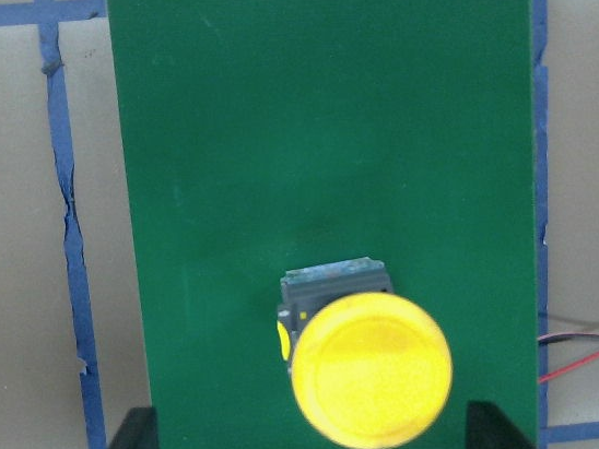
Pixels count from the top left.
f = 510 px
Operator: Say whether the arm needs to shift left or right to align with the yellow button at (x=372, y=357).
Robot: right
